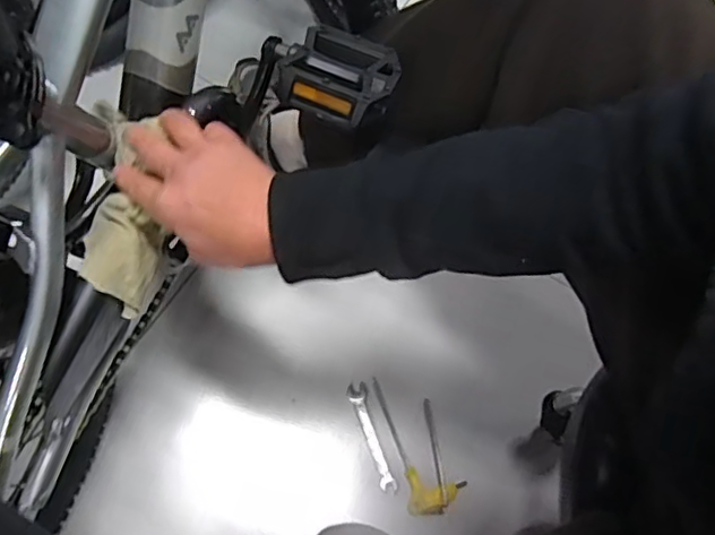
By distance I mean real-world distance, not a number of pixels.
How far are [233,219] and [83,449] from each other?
1.356ft

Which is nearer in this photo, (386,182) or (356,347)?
(386,182)

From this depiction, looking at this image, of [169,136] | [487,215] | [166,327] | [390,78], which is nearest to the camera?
[487,215]

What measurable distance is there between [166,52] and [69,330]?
0.224m

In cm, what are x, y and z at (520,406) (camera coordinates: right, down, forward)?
(18.4, 15.7, 77.7)

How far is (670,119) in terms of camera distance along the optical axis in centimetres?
33.1

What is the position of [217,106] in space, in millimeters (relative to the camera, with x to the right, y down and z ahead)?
(-119, -137, 539)

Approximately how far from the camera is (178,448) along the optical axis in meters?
0.743

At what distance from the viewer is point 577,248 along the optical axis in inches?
15.06

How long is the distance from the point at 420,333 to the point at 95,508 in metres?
0.400

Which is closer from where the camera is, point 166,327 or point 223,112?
point 223,112

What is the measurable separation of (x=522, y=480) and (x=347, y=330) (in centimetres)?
24.8

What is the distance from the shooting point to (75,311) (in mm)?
461

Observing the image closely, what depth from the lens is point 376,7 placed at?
2.173 feet

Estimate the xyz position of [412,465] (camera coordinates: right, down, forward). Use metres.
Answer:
(0.058, 0.215, 0.740)

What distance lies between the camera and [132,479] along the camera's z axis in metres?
0.705

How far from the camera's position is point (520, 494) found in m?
0.736

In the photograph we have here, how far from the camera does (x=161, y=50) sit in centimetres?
49.1

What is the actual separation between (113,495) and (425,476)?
33.3 cm

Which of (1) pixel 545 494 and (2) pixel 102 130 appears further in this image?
(1) pixel 545 494

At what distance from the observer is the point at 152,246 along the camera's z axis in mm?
486

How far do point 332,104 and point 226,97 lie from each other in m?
0.113

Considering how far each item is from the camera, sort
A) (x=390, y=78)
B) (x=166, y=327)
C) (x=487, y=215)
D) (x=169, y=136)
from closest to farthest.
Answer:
(x=487, y=215), (x=169, y=136), (x=390, y=78), (x=166, y=327)
